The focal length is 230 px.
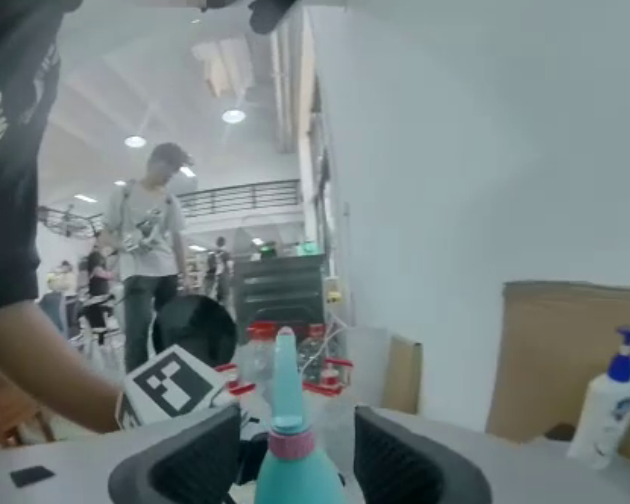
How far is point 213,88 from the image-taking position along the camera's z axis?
377.6cm

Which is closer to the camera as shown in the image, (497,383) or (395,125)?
(497,383)

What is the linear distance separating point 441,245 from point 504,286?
0.755ft

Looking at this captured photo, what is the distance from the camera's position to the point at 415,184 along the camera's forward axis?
71.1 centimetres

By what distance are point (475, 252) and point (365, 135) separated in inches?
31.63

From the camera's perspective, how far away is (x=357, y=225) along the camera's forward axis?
4.230 ft

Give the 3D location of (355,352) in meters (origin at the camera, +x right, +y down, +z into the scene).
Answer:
(0.181, 0.426, 0.911)

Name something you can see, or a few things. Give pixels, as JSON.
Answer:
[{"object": "bottle", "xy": [292, 495]}]

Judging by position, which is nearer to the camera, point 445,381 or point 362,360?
point 445,381

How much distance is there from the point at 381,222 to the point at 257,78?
4447 millimetres

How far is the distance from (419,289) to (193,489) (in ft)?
2.546

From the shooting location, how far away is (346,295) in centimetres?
159.4

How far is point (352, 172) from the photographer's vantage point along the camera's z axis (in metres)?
1.280

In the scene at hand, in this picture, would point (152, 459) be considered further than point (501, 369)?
No

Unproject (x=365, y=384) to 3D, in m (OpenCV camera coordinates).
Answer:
(0.225, 0.563, 0.872)

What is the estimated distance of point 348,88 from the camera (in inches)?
46.17

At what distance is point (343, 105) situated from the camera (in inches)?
50.69

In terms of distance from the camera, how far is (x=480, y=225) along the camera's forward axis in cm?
46.2
